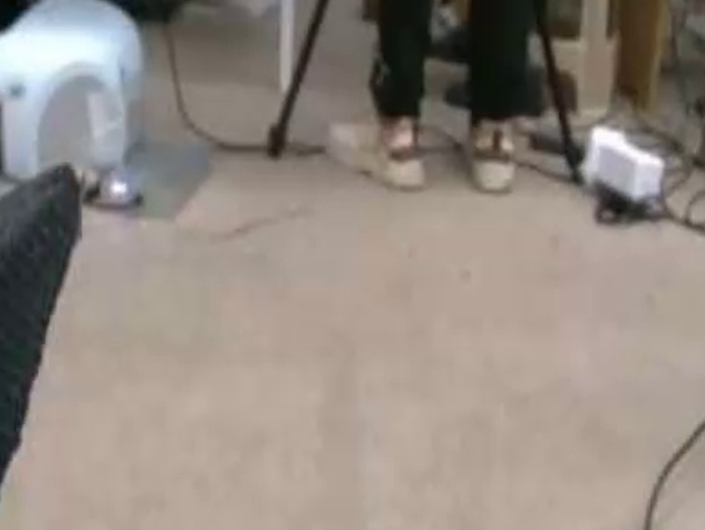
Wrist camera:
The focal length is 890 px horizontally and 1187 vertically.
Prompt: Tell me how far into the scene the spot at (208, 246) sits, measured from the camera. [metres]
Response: About 1.53 m

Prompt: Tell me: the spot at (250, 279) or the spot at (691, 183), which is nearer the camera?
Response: The spot at (250, 279)

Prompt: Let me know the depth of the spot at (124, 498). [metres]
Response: About 1.01 m

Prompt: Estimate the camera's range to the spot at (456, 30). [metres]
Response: About 2.39 m

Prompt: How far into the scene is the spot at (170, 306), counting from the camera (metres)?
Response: About 1.36 m

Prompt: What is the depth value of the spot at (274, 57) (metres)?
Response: About 2.54 m

